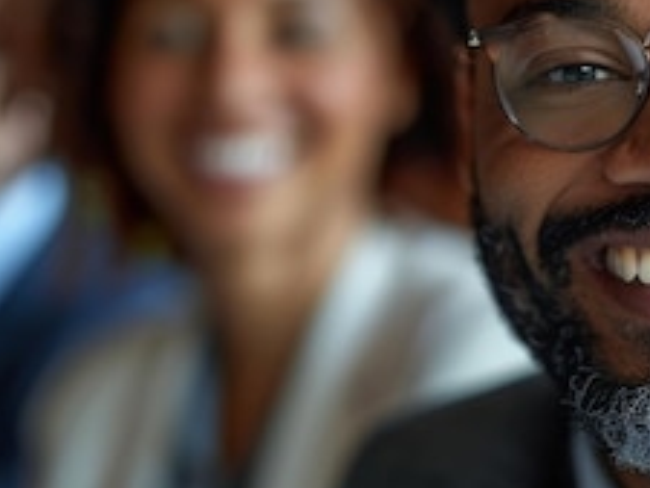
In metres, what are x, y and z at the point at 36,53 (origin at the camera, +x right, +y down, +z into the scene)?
(-0.39, -0.26, 2.78)

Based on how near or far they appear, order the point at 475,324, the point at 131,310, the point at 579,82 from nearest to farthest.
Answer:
the point at 579,82 → the point at 475,324 → the point at 131,310

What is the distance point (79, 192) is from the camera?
10.0 feet

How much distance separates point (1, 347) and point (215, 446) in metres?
0.63

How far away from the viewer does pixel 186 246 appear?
2659mm

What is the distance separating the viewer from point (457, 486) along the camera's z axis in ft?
5.54

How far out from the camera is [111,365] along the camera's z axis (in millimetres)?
2582

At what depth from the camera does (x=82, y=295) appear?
9.96ft

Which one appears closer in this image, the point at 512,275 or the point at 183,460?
the point at 512,275

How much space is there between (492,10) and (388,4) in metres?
1.08

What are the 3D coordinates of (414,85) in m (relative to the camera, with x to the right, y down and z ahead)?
(0.11, -0.20, 2.61)

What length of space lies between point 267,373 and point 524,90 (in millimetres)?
1175

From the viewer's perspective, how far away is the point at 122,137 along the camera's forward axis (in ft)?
8.85

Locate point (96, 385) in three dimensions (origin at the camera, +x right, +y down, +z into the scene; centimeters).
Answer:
(-28, 18, 256)

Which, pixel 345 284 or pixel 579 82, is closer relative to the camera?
pixel 579 82

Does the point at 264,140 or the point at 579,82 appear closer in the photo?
the point at 579,82

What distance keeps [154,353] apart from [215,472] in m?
0.21

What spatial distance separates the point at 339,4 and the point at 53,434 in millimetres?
639

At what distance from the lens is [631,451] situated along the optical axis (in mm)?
1331

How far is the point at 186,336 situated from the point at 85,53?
41 cm

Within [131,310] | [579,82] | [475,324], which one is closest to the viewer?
[579,82]

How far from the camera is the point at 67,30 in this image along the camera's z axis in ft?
8.87

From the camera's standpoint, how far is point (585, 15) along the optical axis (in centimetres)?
134
